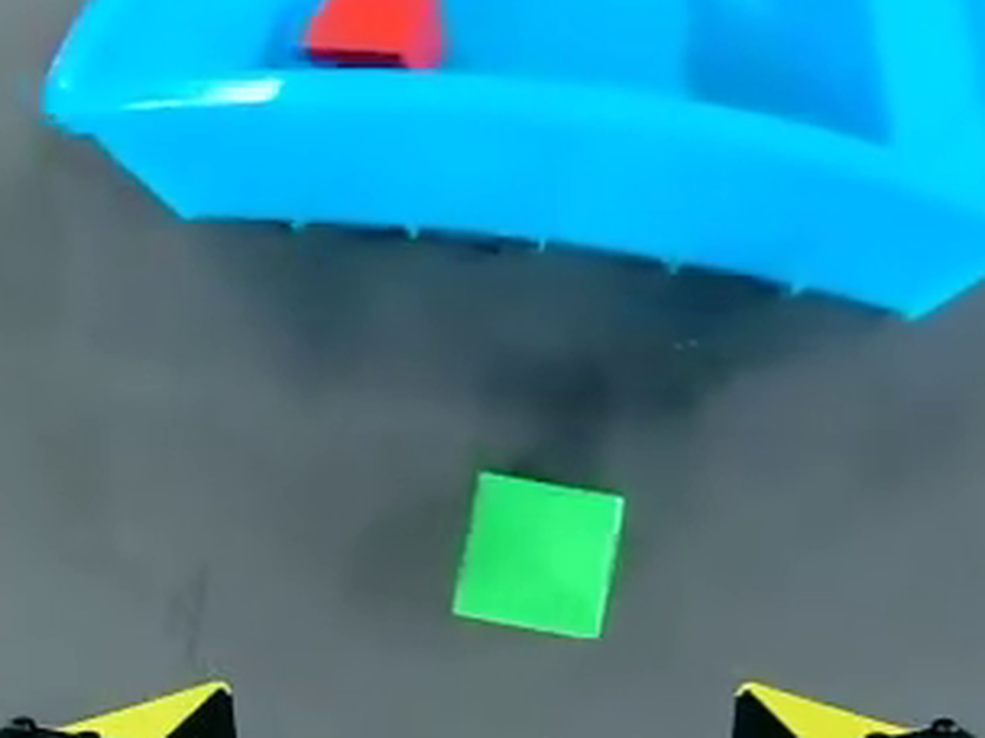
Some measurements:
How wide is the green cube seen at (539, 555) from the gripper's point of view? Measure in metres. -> I'd estimate 0.032 m.
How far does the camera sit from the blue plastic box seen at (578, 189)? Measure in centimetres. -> Around 14.0 cm.
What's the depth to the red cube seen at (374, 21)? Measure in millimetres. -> Roughly 152 mm from the viewpoint.
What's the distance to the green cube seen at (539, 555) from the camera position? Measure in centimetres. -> Estimated at 13.8 cm.
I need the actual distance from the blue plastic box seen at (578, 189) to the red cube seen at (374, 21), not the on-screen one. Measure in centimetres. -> Around 7.8 cm, point to point.
